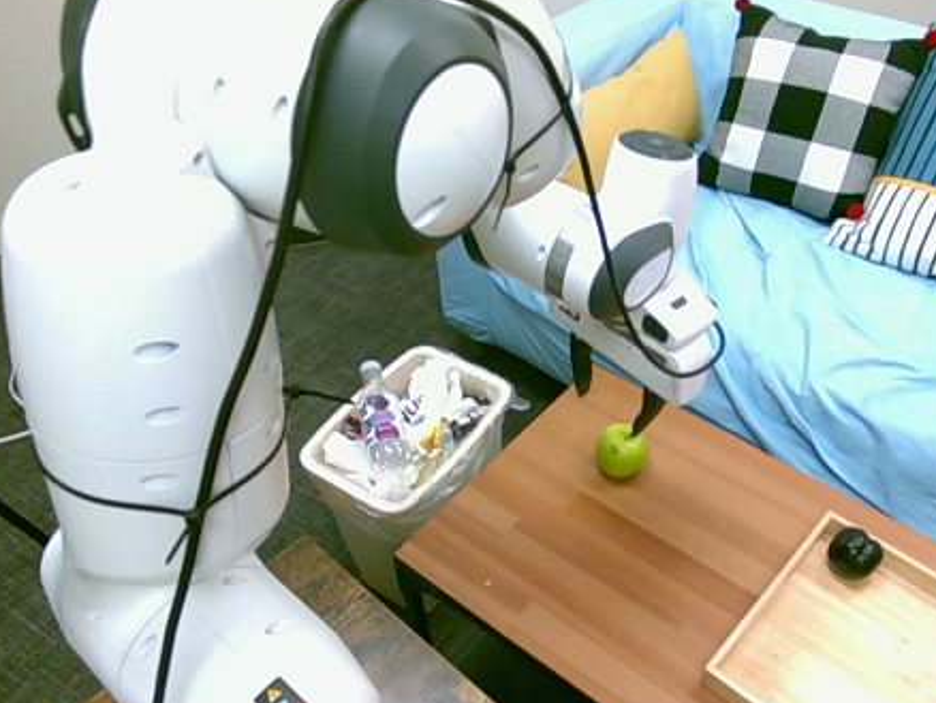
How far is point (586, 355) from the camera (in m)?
0.969
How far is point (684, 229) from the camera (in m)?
0.788
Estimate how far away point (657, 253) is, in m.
0.731
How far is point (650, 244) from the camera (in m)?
0.722
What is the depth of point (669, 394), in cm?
87.6
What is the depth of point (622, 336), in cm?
89.1
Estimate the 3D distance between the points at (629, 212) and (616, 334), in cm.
19.8
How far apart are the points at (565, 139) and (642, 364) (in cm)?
39.6
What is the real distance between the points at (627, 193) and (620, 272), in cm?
7.1
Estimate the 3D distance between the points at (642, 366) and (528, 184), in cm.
38.6
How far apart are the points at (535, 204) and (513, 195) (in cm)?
19.8
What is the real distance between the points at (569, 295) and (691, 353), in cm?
16.7
